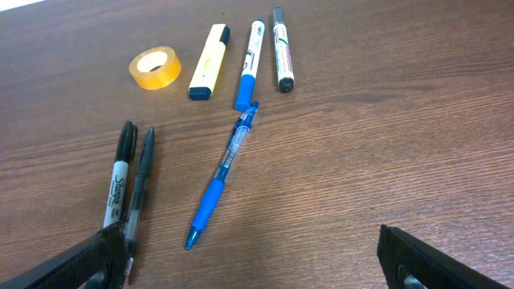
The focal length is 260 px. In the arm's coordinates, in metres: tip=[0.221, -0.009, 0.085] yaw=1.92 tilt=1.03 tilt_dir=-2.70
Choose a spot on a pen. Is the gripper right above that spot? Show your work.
Pen: pixel (243, 124)
Going straight down, the gripper lands at: (277, 276)
Offset right in the picture ~ -0.025 m
Offset up in the picture ~ 0.125 m
Picture right, in the arm's axes = (cos(yaw), sin(yaw)) = (cos(1.92), sin(1.92)) = (-0.342, 0.940)
Picture up, in the arm's axes = (-sin(yaw), cos(yaw)) = (-0.940, -0.342)
Move = offset right * picture right + offset up * picture up = -0.025 * (-0.342, 0.940) + 0.125 * (-0.940, -0.342) = (-0.109, -0.066) m
New position = tip + move = (0.221, -0.009) + (-0.109, -0.066) = (0.112, -0.075) m
Distance to move = sqrt((-0.109)**2 + (-0.066)**2) = 0.127 m
Lined up (within 0.02 m)? 0.127 >= 0.02, so no
